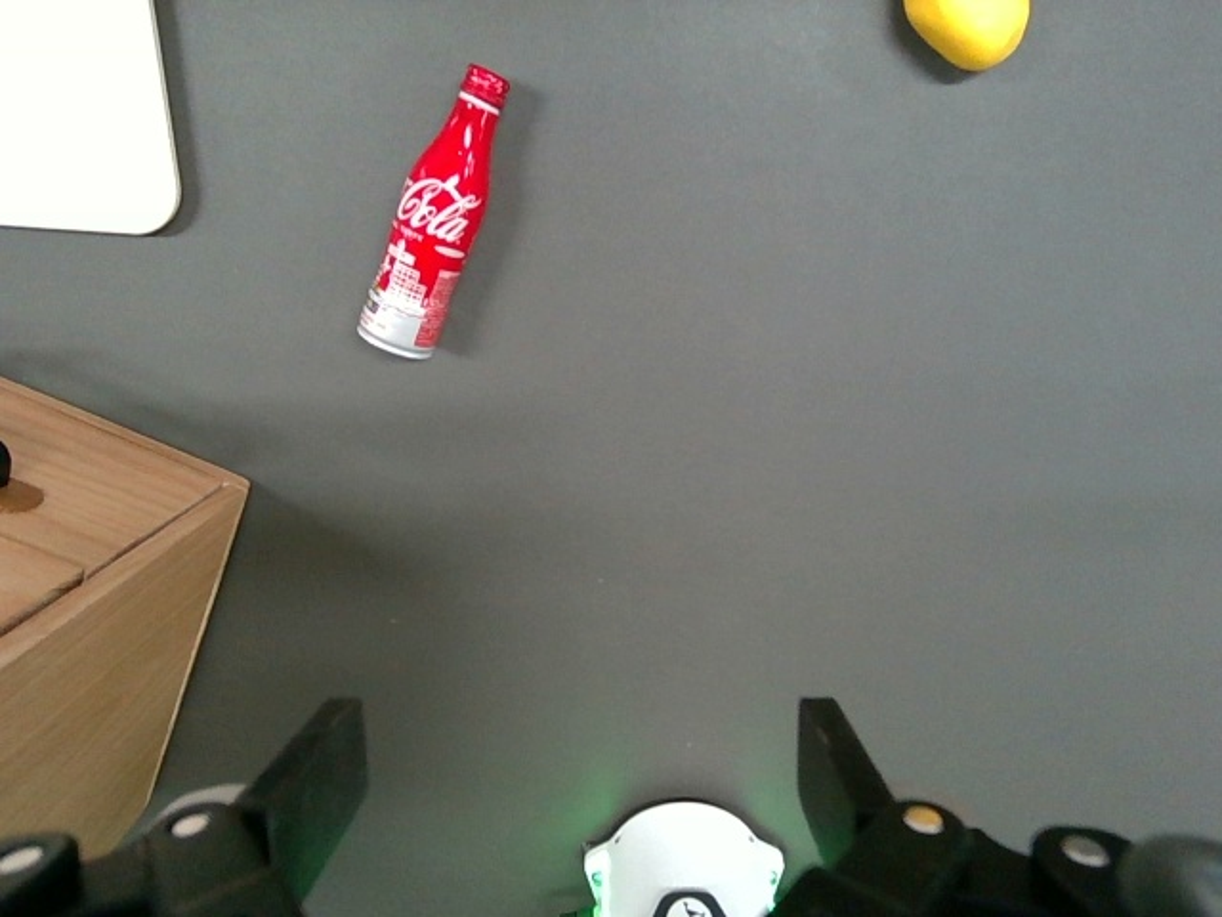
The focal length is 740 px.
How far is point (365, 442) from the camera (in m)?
0.56
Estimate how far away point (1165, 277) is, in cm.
51.2
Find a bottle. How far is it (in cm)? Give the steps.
Position in the image: (443, 199)
Edges: (392, 353), (488, 69)
Size in pixels = √((488 − 392)² + (353 − 69)²) = 300 px
Actual size ≈ 18.5 cm
Depth = focal length × actual size / size in pixels = 740 × 18.5 / 300 = 45.6 cm
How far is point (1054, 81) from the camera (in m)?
0.47
